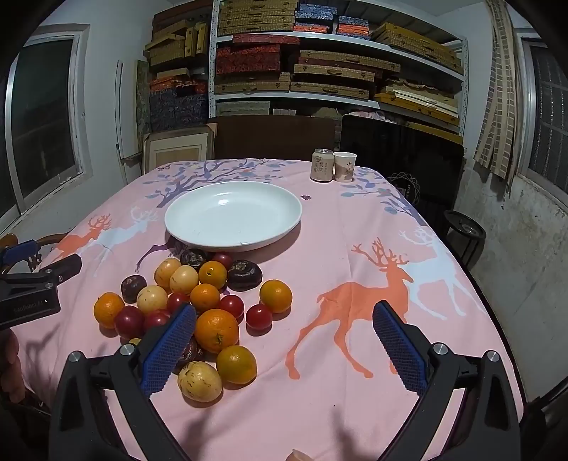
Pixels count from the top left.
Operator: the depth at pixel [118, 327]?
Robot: That's 17.5 cm.
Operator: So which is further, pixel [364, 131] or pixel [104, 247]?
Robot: Pixel [364, 131], it's more distant.
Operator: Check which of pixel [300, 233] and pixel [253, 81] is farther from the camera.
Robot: Pixel [253, 81] is deeper.
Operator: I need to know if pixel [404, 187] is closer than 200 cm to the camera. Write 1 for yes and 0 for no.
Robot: 1
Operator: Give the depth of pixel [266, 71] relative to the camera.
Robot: Looks like 110.1 cm.
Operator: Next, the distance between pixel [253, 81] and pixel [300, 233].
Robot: approx 133.2 cm
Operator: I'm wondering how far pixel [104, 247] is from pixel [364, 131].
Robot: Around 142.5 cm, point to point.
